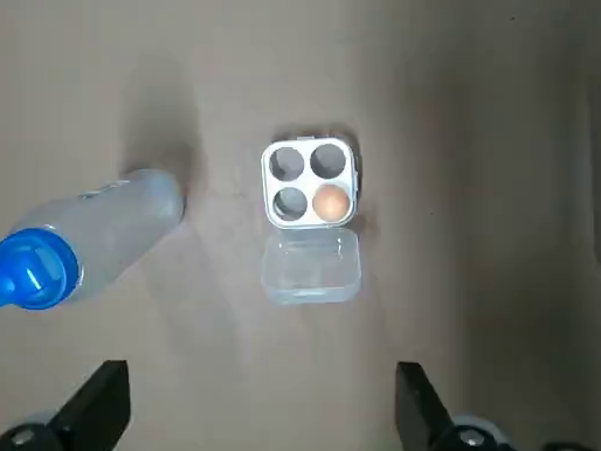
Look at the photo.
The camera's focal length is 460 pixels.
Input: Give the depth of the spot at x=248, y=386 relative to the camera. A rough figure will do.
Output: 63 centimetres
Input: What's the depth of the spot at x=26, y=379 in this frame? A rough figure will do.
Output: 64 centimetres
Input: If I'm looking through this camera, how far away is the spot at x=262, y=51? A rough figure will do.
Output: 51 centimetres
